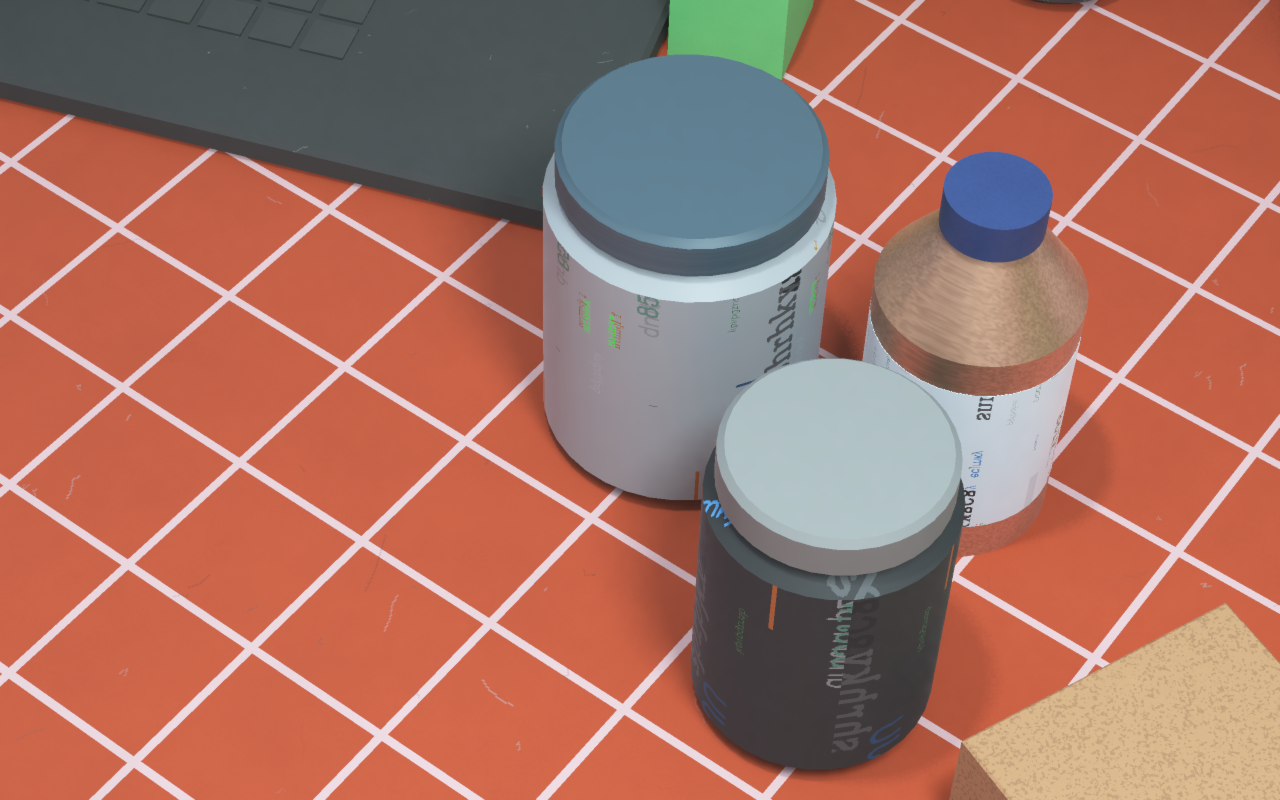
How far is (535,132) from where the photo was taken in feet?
3.016

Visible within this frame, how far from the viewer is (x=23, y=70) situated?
933 mm

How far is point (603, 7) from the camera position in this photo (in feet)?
3.152

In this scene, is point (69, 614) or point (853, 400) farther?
point (69, 614)

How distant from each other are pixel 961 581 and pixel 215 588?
8.79 inches

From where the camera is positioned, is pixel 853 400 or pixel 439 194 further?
pixel 439 194

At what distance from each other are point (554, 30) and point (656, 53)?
0.037m

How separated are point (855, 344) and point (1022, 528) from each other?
90 millimetres

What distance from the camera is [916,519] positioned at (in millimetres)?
696

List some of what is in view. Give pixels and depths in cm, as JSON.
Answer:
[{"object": "jar", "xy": [678, 261], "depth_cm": 75.1}]

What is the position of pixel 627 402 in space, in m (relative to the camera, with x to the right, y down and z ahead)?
(-0.004, 0.001, 0.797)

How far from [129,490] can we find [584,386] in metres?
0.146

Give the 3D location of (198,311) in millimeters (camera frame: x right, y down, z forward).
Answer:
(-143, -29, 880)

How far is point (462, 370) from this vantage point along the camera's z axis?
34.11 inches

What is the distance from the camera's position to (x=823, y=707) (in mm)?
742

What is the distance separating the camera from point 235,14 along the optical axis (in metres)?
0.952

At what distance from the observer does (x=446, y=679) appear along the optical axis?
2.593 feet

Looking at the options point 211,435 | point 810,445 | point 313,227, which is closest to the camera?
point 810,445
